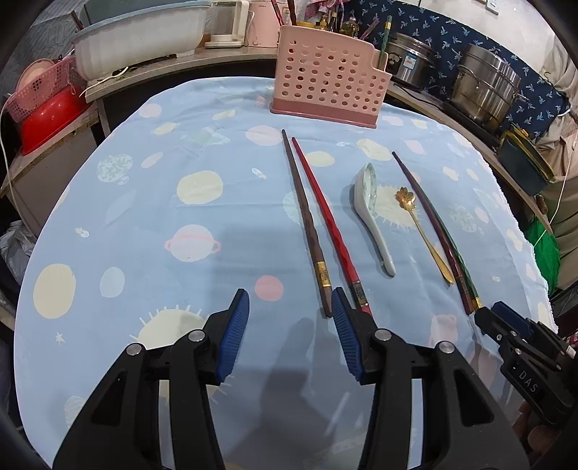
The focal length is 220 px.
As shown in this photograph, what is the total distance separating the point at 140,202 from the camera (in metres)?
0.17

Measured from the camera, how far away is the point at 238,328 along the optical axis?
0.10 m

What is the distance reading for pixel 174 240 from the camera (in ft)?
0.52

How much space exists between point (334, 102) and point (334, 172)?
15.5 centimetres

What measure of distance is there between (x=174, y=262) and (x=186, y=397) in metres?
0.12

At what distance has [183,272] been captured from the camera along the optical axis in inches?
5.69

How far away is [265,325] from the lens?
132mm

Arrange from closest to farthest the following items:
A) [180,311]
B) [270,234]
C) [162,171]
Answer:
[180,311]
[270,234]
[162,171]

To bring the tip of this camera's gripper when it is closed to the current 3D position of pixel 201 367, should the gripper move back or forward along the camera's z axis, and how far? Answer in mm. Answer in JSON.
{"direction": "back", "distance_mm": 67}

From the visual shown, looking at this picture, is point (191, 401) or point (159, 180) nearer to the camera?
point (191, 401)

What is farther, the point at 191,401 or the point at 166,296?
the point at 166,296

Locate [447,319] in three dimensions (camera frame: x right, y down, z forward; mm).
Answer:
(136, 72, 145)

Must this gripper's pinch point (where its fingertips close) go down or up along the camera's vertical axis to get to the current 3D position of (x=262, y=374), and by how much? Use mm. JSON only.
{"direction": "down", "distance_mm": 48}

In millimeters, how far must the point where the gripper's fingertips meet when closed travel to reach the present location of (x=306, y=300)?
22

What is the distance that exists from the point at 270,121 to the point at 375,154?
15.5 cm

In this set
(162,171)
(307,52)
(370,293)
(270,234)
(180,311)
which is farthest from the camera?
(307,52)

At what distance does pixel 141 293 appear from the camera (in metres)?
0.13

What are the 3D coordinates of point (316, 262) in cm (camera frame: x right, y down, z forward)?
(2.1, 2.1, 16.3)

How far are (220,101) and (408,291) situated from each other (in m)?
0.37

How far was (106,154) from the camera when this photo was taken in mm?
208

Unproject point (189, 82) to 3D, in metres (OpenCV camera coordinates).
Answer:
(-0.200, -0.307, 0.337)

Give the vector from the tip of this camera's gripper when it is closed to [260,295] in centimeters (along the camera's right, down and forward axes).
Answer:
(-1.9, 0.6, 1.4)

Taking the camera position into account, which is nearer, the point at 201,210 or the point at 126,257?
the point at 126,257

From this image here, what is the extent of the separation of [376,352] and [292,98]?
0.34m

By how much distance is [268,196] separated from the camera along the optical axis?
0.20 meters

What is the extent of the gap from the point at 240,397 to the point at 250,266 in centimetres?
9.0

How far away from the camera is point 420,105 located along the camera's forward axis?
54.6 centimetres
